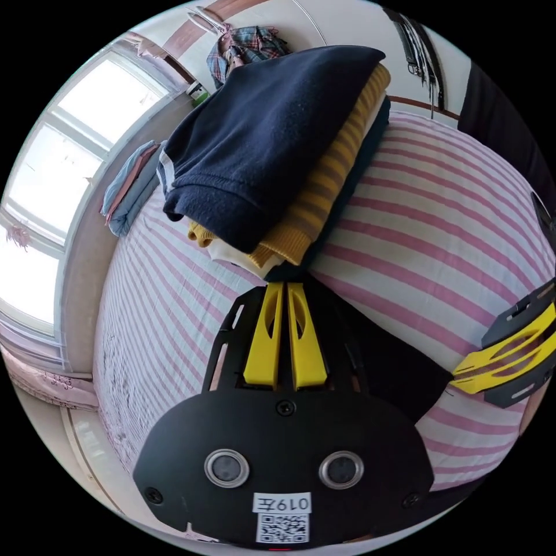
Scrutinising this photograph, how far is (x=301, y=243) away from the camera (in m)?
0.111

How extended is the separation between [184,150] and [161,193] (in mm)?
498

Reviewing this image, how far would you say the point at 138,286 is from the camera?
37.8cm

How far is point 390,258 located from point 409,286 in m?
0.033

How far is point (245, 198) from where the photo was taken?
0.252 ft

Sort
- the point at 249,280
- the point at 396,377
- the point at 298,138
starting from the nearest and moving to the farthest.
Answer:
the point at 298,138
the point at 396,377
the point at 249,280

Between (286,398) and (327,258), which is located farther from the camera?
(327,258)

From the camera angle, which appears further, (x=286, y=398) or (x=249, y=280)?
(x=249, y=280)

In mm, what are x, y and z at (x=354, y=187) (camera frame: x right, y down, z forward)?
(89, -115, 169)

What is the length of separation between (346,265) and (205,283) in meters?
0.209

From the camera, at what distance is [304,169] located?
0.266ft

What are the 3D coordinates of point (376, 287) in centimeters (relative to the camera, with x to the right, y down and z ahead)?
(9.1, 0.5, 14.2)

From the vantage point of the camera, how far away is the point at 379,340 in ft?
0.416

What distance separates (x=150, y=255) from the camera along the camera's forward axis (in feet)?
1.260

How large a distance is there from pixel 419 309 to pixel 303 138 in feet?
0.538

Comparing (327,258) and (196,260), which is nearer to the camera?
(327,258)

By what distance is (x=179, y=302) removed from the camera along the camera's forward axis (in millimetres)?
267

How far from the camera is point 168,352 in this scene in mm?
252

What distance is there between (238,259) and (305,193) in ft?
0.254

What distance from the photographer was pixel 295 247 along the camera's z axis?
0.110 m

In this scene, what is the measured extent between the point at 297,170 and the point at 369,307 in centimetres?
13.0

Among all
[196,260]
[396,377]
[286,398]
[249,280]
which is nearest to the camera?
[286,398]

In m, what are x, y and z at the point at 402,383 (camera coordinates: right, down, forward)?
(0.106, 0.089, 0.103)
